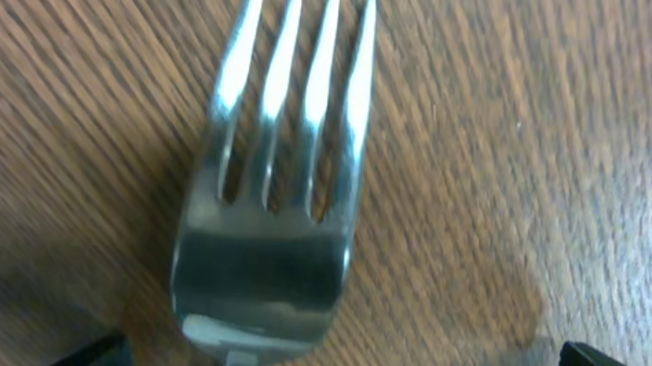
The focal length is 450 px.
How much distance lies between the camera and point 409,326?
0.095 m

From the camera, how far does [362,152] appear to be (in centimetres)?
7.7

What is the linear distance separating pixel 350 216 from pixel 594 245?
0.050m

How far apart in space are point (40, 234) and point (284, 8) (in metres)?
0.061

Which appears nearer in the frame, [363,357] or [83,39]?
[83,39]

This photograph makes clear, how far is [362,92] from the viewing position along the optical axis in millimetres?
73

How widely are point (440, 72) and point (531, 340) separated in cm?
6.5

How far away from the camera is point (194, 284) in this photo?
78 millimetres

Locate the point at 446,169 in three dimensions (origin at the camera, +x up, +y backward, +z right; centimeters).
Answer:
(0.2, -8.0, 2.2)

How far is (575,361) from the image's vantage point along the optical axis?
0.084 m

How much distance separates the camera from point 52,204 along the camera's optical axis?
0.081 m

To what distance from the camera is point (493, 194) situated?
0.082 meters

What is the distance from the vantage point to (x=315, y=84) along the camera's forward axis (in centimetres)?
7.2

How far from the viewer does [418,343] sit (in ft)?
0.319

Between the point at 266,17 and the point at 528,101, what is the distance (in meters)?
0.045

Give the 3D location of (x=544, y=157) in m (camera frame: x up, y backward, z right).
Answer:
(0.005, -0.079, 0.039)

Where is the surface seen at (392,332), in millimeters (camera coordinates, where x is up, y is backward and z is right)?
(-32, -96, 15)

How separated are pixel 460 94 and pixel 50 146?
6.9cm

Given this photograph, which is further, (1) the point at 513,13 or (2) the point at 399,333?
(2) the point at 399,333

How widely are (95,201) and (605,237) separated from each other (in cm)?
9.8
